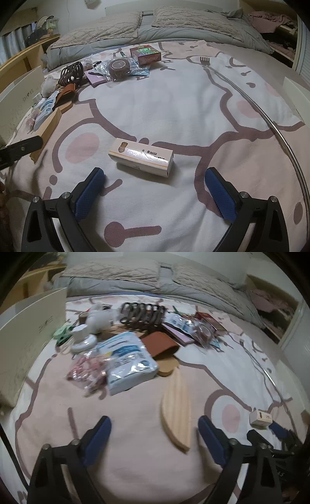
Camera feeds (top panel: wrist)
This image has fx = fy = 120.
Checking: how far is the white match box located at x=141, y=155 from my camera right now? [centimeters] Depth: 9.7 centimeters.
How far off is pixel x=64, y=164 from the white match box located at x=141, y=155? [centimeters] roughly 9.6 centimeters
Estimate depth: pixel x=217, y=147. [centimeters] About 10.8 centimeters from the camera.
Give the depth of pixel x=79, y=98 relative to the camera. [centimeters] Close to 20.9 centimeters.
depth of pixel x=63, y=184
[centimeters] It's about 9.2 centimeters away.
